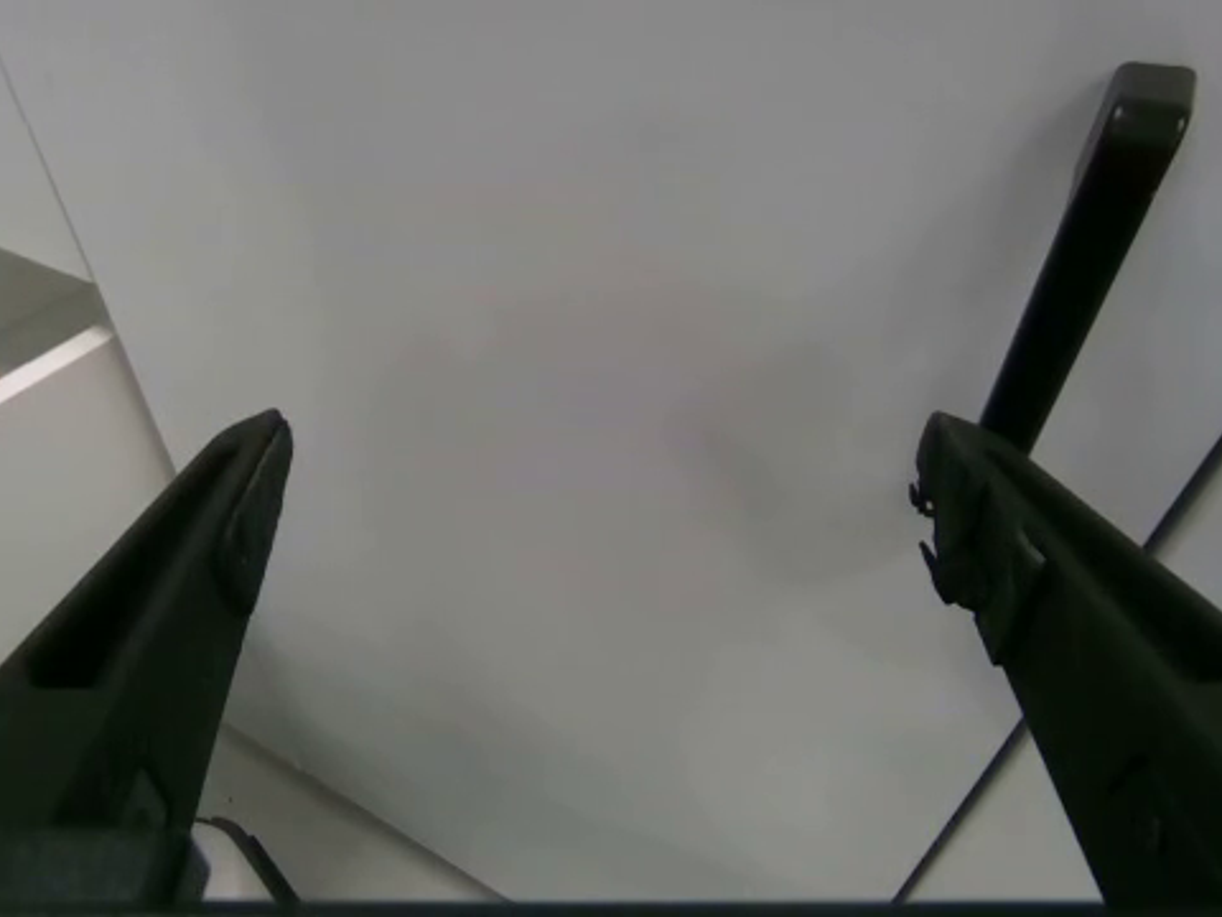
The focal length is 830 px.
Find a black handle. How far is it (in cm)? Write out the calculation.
Position in the image: (1090, 255)
Edges: (1056, 240), (1122, 265)
Span in the image = sqrt((1122 - 1056)**2 + (265 - 240)**2) = 71 px
Physical span ~ 1.2 cm
Distance = focal length * physical span / span in the image = 830 * 1.2 / 71 = 14.0 cm
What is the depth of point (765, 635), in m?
0.262
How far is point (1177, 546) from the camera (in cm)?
18.7
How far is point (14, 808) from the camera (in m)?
0.064
